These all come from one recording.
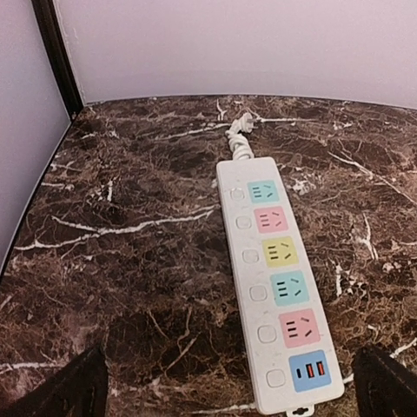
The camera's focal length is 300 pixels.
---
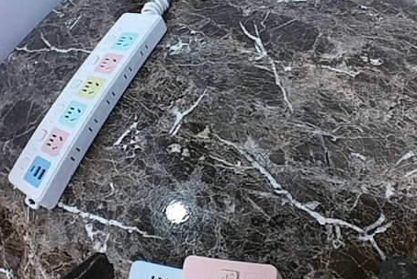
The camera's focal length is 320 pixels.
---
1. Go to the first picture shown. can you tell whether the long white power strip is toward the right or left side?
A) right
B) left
A)
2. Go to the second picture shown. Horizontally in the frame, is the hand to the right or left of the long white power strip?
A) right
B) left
A)
